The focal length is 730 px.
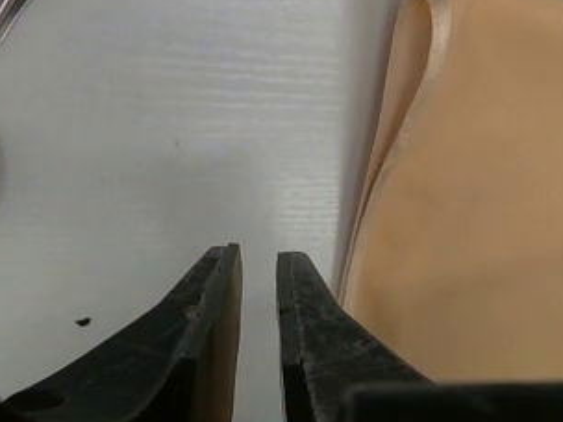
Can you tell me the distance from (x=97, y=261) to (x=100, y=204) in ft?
0.070

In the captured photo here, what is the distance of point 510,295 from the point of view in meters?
0.335

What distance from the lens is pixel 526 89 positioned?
0.303 meters

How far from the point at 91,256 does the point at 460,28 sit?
163mm

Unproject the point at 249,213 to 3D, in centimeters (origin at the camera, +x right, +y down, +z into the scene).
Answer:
(-1.2, 0.1, 27.3)

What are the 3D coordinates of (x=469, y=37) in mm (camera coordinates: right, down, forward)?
(74, -68, 283)

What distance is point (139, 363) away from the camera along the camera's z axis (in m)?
0.087

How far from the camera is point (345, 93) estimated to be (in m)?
0.271

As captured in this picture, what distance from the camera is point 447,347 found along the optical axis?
0.332 m

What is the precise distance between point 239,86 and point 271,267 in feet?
0.240

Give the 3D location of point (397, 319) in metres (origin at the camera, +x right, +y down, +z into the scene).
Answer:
(0.050, 0.047, 0.316)

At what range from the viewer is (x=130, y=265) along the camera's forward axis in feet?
0.857

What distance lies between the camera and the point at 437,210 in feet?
0.996

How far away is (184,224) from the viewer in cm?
26.4

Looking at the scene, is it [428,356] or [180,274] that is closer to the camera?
[180,274]

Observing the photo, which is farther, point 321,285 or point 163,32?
point 163,32

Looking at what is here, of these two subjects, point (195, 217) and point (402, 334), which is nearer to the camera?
point (195, 217)

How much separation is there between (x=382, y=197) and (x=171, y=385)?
0.718 feet

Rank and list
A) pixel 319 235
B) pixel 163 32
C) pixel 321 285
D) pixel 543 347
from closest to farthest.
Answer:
pixel 321 285, pixel 163 32, pixel 319 235, pixel 543 347

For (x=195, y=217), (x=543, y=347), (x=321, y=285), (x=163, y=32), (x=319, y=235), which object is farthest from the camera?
(x=543, y=347)

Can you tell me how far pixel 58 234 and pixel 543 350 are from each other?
239mm

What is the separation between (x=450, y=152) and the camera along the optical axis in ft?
0.975
